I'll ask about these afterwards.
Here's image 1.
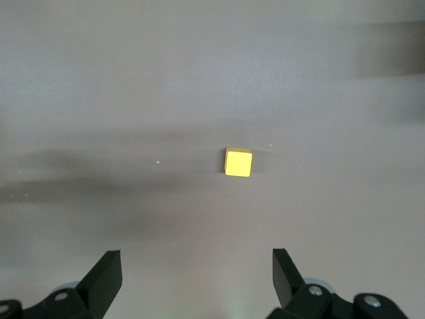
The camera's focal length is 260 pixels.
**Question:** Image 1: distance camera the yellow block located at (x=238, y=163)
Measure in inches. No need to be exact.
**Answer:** 20in.

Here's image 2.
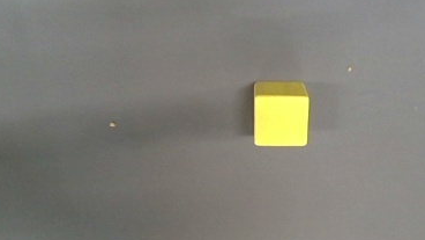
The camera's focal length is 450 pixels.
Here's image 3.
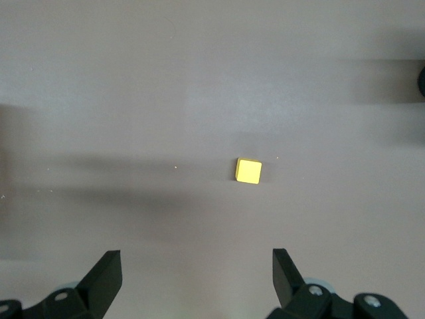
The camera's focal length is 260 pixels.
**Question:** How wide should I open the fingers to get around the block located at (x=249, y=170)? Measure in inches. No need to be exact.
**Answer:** 2in.

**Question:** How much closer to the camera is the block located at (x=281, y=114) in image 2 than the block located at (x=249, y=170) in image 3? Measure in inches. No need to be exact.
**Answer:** 7in.

